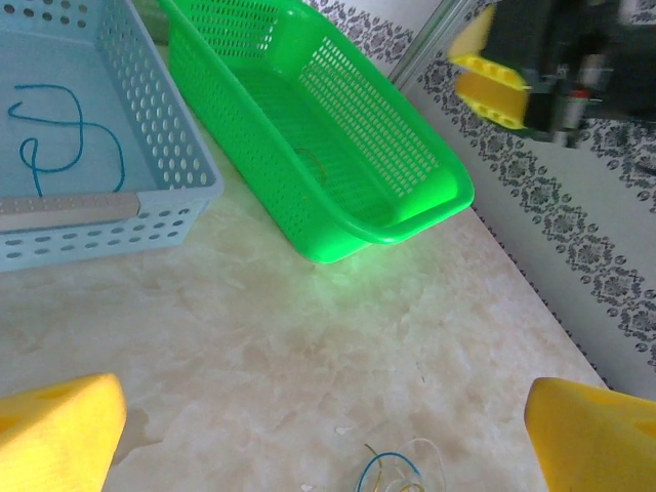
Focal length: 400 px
Any idea how far the point at [283, 57] is from the point at [426, 281]? [m] Answer in a sentence.
I get 0.379 m.
Looking at this photo, what's the depth of the point at [503, 472]? [m] Answer in a sentence.
Its depth is about 0.376 m.
How much distance separates the camera from the point at [283, 57]? [m] Answer in a sentence.
Its depth is about 0.584 m.
Find the depth of the point at [473, 37]. [m] Tell me briefly.
Estimated at 0.269 m.
In three-dimensional space, how far apart are the point at [473, 37] and the point at [299, 115]? [m] Answer in a sentence.
I get 0.319 m.
Out of the point at [82, 56] and the point at [531, 324], which one is the farther away? Answer in a sentence.
The more distant is the point at [531, 324].
